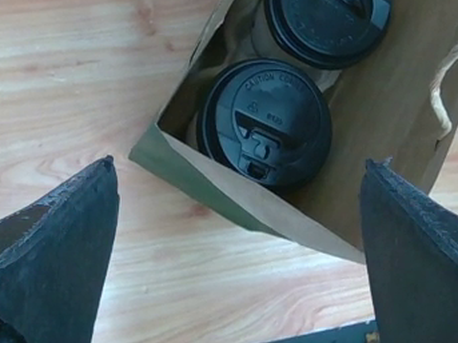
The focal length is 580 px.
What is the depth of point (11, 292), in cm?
7.8
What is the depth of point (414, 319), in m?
0.103
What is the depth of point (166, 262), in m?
0.472
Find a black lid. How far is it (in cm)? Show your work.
Position in the image: (263, 126)
Endpoints: (210, 91), (327, 150)
Apparent size = sqrt((327 - 210)^2 + (150 - 91)^2) = 131 px
Actual size: about 8.3 cm
Depth = focal length * actual size / apparent size = 580 * 8.3 / 131 = 36.7 cm
